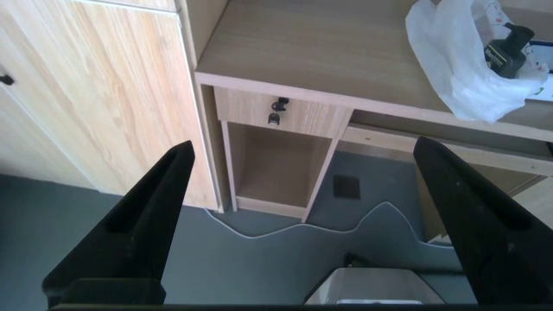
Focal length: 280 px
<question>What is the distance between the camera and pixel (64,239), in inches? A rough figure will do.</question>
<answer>Approximately 41 inches.</answer>
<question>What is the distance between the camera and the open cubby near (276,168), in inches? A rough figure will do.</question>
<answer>Approximately 45 inches.</answer>
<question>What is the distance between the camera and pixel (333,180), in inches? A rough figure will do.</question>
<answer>Approximately 49 inches.</answer>
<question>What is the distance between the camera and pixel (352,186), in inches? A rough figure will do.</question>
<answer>Approximately 49 inches.</answer>
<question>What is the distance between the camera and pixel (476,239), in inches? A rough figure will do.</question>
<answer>Approximately 4 inches.</answer>
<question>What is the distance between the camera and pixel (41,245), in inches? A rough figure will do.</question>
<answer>Approximately 40 inches.</answer>
